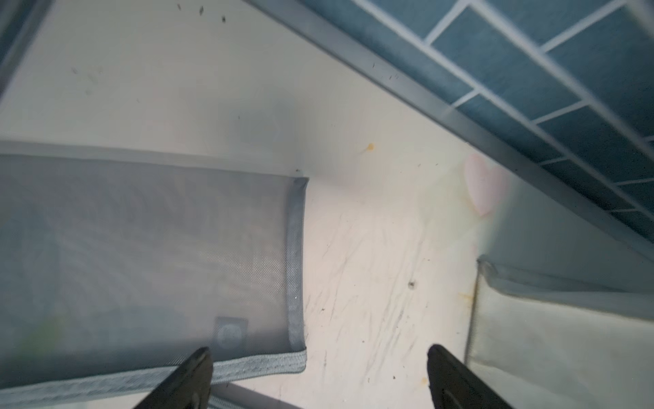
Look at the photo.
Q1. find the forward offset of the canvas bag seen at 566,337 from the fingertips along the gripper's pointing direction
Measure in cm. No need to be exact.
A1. Still 4 cm.

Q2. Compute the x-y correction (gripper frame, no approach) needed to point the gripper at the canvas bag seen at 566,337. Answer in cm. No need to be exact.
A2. It's 16 cm to the right and 5 cm down in the gripper's frame.

